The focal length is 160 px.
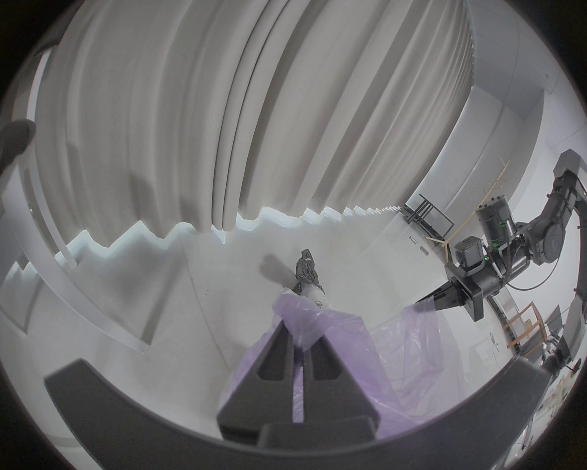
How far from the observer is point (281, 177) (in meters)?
0.658

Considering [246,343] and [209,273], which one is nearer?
[246,343]

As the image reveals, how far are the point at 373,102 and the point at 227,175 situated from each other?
2.297ft

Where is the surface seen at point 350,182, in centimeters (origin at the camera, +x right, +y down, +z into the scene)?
(35.2, -33.7, 93.1)

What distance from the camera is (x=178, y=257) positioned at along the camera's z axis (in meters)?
0.437

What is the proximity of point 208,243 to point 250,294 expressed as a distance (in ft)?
0.793

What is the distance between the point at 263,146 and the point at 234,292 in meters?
0.466

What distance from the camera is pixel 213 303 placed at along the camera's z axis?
387 millimetres

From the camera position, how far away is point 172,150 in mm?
331

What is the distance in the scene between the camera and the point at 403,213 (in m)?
2.228

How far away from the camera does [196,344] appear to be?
0.293m

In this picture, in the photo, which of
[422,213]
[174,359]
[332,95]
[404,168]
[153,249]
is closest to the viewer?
[174,359]

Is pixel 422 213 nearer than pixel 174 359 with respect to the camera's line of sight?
No

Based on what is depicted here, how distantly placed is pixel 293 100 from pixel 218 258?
0.560 metres

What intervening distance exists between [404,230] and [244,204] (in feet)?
5.714

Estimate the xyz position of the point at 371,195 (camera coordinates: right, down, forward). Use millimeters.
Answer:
(674, -356, 1269)

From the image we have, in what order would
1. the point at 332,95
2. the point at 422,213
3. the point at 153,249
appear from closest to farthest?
the point at 153,249 → the point at 332,95 → the point at 422,213

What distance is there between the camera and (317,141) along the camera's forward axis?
57.5cm

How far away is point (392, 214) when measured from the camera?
72.78 inches

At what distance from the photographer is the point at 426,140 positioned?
1105mm

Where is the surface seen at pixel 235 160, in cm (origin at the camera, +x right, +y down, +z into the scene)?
(-16.3, -21.2, 40.3)

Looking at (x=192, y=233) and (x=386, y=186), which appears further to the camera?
(x=386, y=186)

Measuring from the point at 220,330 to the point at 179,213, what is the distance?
1.326 ft
